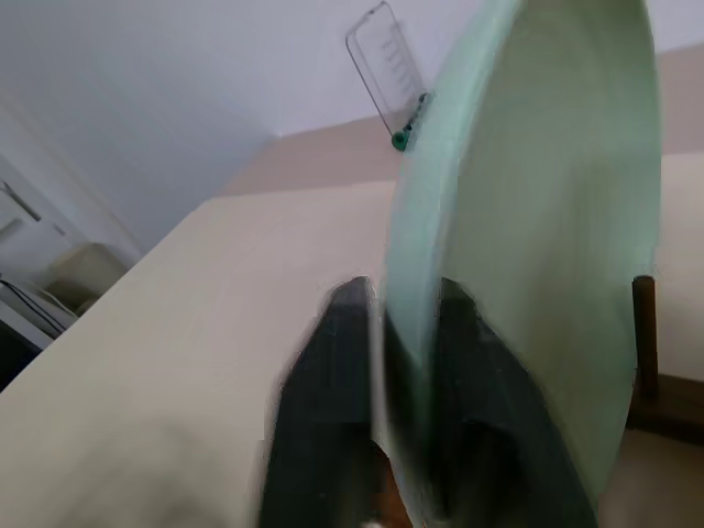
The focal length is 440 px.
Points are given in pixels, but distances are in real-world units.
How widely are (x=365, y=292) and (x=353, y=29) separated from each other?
59.7 cm

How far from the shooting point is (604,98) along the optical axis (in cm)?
16.4

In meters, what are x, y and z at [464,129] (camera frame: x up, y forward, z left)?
(0.021, 0.067, -0.018)

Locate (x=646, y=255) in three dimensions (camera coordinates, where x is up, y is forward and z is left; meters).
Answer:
(0.004, 0.193, -0.135)

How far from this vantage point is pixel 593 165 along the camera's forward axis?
176 mm

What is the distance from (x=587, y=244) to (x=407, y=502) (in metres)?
0.15

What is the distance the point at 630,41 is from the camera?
14.9cm

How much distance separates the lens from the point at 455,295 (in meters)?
0.07

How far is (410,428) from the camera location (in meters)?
0.07

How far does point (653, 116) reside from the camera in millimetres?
173

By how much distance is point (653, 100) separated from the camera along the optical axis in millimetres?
168

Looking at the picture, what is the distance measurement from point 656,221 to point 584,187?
0.04 m

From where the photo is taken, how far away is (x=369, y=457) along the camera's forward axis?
0.200ft

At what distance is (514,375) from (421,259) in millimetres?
22

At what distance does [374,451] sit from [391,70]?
24.82 inches

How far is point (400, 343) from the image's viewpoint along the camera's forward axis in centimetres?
7.1

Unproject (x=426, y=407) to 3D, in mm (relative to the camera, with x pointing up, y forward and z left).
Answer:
(-23, 69, -13)

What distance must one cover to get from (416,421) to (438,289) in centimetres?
2.2
